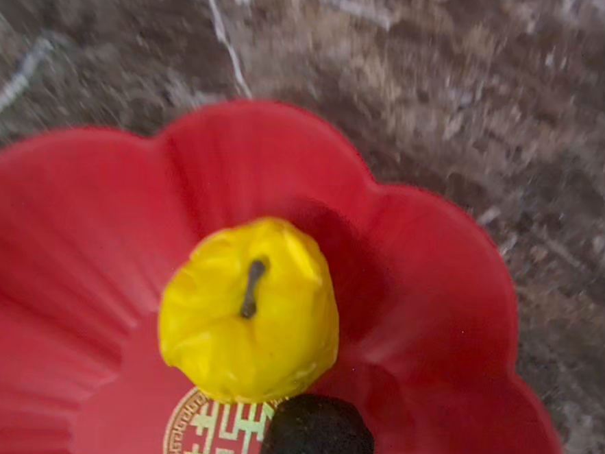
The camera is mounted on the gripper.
**If I'm looking through this camera, how far away is the round yellow fruit? Don't guess: give "not visible" if it isn't shown.**
0.157 m

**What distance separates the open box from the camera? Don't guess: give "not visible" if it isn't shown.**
not visible

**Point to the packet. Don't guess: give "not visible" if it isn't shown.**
not visible

